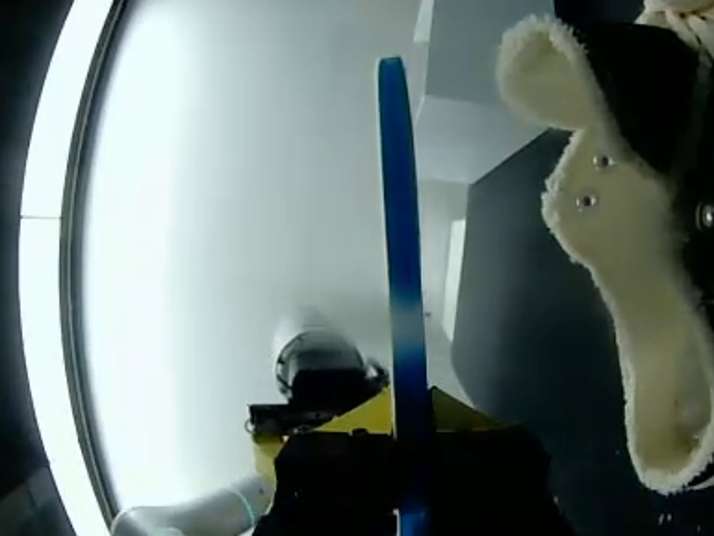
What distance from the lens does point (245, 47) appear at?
156.9 cm

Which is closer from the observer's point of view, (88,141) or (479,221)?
(479,221)

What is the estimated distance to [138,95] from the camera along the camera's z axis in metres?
1.643

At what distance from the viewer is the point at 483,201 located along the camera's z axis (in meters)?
0.625

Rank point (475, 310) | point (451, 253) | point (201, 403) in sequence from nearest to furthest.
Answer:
1. point (475, 310)
2. point (451, 253)
3. point (201, 403)

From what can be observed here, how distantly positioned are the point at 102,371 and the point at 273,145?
155.8 cm

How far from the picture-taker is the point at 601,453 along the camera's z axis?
216 mm

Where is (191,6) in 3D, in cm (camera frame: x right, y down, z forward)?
(-91.7, -131.9, 157.3)

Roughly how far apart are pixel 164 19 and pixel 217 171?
3.205 feet

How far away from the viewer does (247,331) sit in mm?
1705

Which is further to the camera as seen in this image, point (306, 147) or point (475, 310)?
point (306, 147)

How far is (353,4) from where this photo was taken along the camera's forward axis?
1499 mm

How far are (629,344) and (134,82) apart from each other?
2.217 meters

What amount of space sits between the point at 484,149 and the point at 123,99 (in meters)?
1.975

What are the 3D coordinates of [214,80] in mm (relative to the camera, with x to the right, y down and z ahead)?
(-695, -852, 1599)

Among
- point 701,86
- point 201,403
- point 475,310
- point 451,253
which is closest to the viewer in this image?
point 701,86

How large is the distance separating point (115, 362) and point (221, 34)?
174.8 centimetres

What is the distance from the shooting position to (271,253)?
1.660 metres

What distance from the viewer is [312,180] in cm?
161.5

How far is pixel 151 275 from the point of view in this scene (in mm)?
1721

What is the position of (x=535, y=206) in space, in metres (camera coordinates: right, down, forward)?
(0.193, -0.067, 0.393)

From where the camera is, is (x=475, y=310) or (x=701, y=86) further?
(x=475, y=310)

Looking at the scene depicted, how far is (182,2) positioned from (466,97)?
2.039 meters
